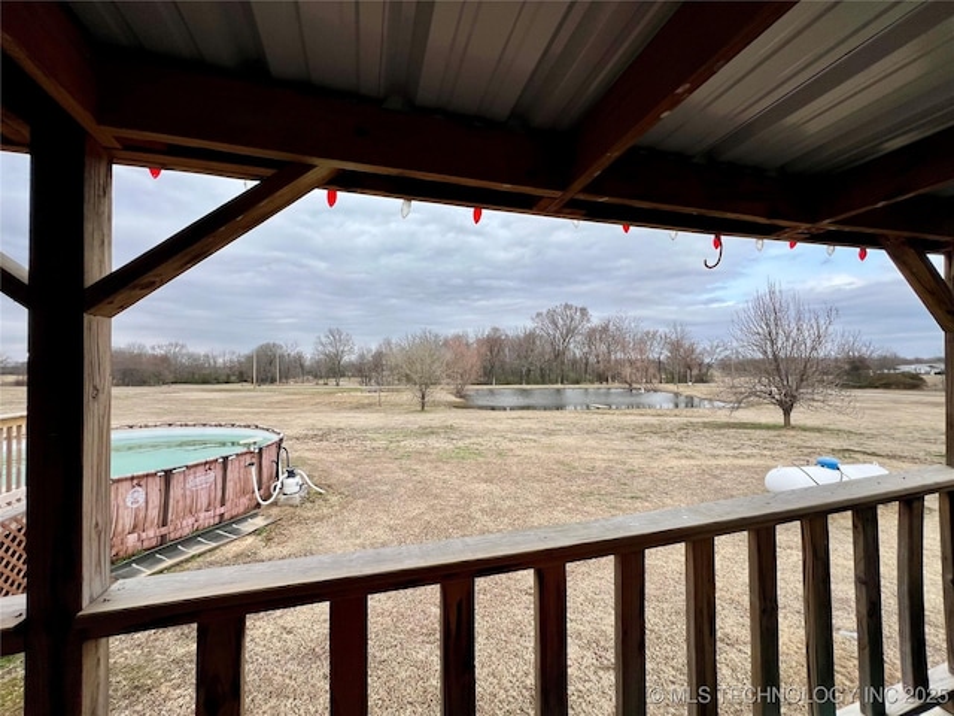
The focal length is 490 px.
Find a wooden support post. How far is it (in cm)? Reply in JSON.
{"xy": [950, 367], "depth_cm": 231.1}
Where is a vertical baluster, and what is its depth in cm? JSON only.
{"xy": [911, 592], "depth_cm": 208.6}
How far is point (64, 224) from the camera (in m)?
1.452
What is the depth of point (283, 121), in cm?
155.5
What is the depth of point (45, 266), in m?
1.442
